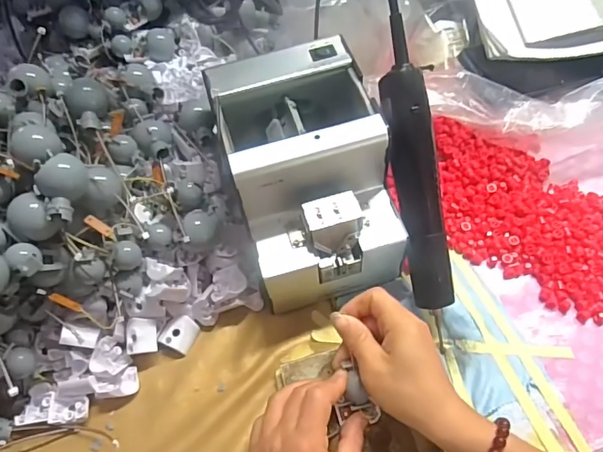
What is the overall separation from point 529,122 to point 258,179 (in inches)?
11.59

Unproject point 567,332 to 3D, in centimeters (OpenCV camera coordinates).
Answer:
(23.4, 9.4, 42.4)

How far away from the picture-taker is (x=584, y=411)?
38.9 centimetres

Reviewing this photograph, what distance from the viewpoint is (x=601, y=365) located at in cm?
40.5

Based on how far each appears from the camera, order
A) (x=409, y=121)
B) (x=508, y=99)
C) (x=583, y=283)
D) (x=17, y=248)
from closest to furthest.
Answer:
(x=17, y=248) < (x=409, y=121) < (x=583, y=283) < (x=508, y=99)

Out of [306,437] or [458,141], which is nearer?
[306,437]

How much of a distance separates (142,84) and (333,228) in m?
0.257

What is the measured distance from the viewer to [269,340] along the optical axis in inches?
17.19

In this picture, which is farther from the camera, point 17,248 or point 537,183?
point 537,183

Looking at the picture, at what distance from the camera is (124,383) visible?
41.4cm

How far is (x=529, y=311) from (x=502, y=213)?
10.2cm

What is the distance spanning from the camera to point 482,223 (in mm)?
484

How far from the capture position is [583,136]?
0.536 meters

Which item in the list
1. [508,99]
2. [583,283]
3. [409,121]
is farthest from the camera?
[508,99]

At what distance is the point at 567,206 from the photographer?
0.487 m

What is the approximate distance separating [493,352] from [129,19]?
22.45 inches

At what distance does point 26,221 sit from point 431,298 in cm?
32.8

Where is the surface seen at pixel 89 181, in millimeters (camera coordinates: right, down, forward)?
(-170, -35, 388)

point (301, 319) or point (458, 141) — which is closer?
point (301, 319)

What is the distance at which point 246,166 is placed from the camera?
0.366 meters

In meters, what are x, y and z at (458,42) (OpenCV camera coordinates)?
(0.187, -0.218, 0.589)

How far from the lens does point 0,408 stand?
0.413 m

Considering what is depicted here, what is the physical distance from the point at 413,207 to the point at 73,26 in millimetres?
498
